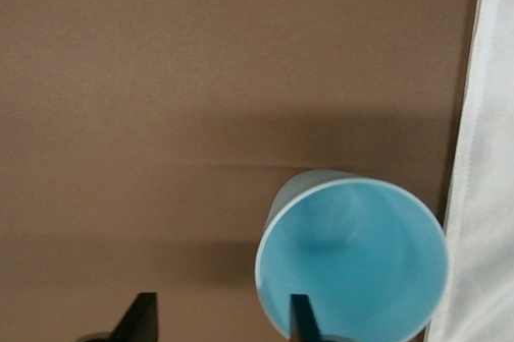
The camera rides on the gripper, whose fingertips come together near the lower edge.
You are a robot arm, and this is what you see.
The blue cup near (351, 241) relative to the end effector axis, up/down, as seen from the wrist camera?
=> Up: 0.7 inches
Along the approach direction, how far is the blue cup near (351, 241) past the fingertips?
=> 2.8 inches
